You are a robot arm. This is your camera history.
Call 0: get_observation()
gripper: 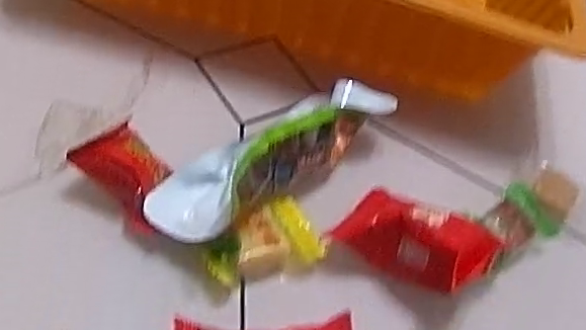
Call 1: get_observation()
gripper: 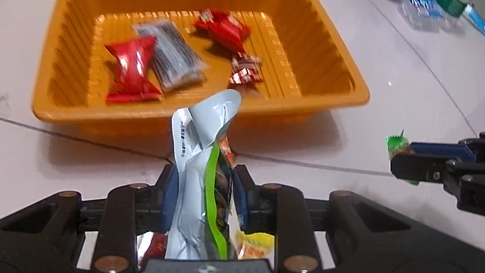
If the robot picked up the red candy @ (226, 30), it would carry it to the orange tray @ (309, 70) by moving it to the right in the frame.
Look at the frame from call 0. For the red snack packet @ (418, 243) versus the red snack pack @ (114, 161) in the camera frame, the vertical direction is down.
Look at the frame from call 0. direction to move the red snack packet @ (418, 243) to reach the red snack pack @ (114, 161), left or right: left
